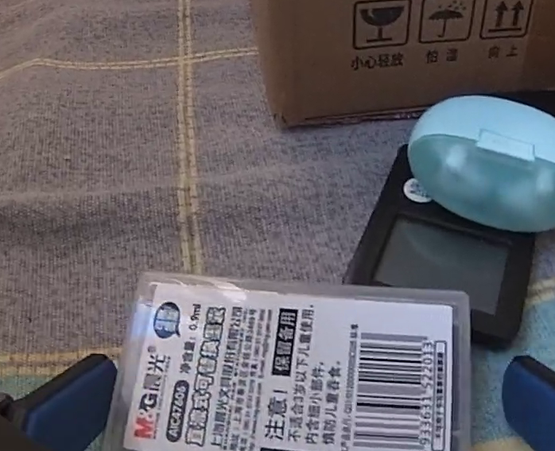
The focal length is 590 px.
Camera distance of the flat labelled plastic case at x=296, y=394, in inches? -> Approx. 5.3 inches
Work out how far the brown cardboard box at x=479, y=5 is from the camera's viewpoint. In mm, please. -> Approx. 189 millimeters
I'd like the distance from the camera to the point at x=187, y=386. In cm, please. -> Approx. 13.9 centimeters
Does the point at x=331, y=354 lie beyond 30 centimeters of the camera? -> No
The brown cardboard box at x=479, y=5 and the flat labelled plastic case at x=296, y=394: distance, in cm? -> Approx. 14.5 centimeters
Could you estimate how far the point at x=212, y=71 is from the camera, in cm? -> Approx. 25.4 centimeters
